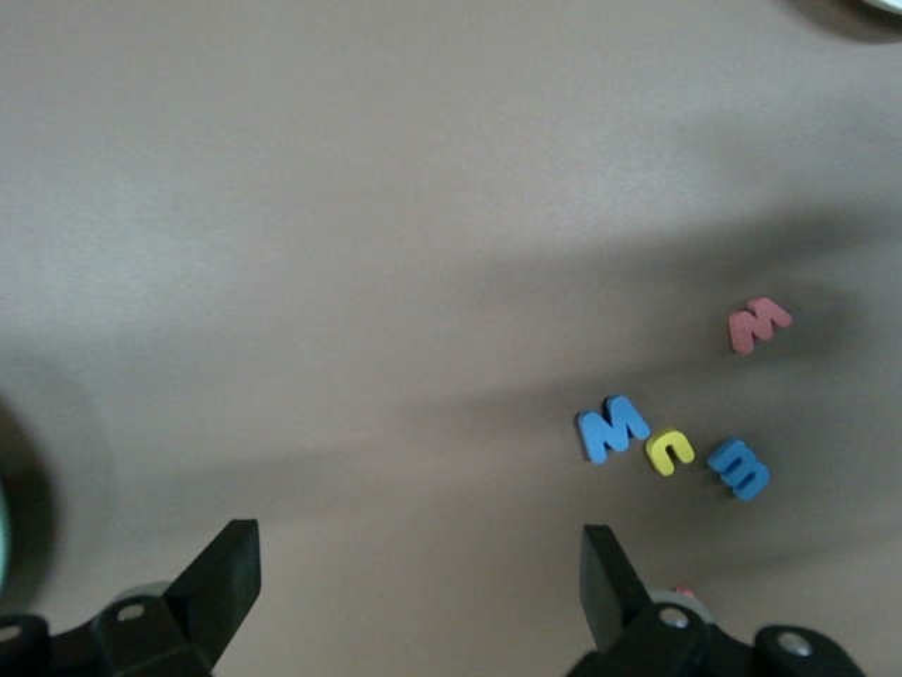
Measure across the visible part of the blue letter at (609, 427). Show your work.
Physical size ≈ 3.7 cm
Edges: (582, 443), (637, 412)
Size in pixels = sqrt((637 - 582)^2 + (443 - 412)^2) = 63 px
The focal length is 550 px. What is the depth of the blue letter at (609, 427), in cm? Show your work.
Distance = focal length * physical size / size in pixels = 550 * 3.7 / 63 = 32.3 cm
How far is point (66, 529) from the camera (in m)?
0.305
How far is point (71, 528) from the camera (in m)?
0.306
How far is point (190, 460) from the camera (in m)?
0.307
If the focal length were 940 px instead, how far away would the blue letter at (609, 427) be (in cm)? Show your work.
Distance = focal length * physical size / size in pixels = 940 * 3.7 / 63 = 55.2 cm
